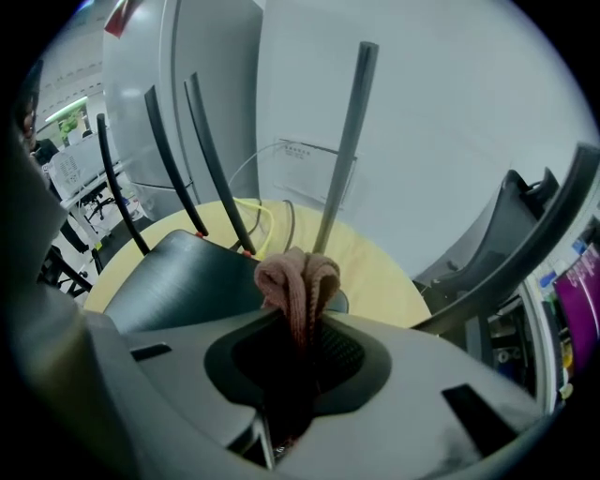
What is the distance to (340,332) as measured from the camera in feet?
0.223

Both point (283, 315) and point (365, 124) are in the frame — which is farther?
point (365, 124)

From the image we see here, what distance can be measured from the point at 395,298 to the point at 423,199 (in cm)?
39.8

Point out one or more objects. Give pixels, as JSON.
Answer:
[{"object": "pinkish-brown knitted cloth", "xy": [299, 278]}]

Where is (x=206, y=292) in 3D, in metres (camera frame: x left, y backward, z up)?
(0.087, -0.112, -0.053)

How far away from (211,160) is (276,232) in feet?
0.507

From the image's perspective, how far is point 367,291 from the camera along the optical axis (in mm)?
178

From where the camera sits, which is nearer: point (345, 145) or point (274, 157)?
point (345, 145)

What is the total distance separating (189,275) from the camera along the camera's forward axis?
0.121m

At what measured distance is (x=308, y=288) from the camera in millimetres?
91

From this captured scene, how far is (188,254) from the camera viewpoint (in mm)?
136

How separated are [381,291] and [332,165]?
0.401 metres

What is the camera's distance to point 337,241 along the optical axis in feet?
0.785

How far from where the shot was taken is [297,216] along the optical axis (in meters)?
0.275

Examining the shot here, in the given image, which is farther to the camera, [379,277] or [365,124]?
[365,124]

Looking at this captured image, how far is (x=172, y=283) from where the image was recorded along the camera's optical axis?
0.110 metres

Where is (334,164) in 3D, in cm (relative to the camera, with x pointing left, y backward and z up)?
(-11.0, -42.6, 23.6)

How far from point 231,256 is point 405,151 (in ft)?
1.640
